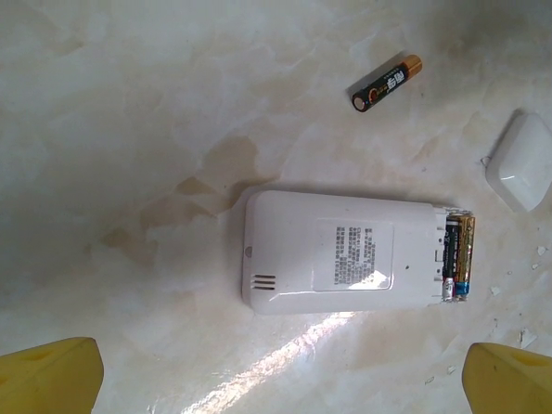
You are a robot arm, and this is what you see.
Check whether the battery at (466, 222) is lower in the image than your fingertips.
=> no
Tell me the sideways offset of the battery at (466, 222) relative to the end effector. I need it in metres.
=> right: 0.098 meters
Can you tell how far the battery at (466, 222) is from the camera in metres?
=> 0.194 meters
